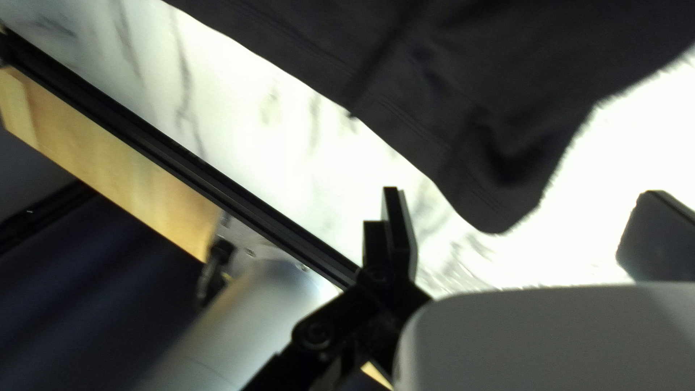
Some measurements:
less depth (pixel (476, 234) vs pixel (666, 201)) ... Pixel (666, 201).
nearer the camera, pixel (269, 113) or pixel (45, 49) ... Pixel (269, 113).
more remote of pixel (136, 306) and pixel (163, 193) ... Pixel (136, 306).
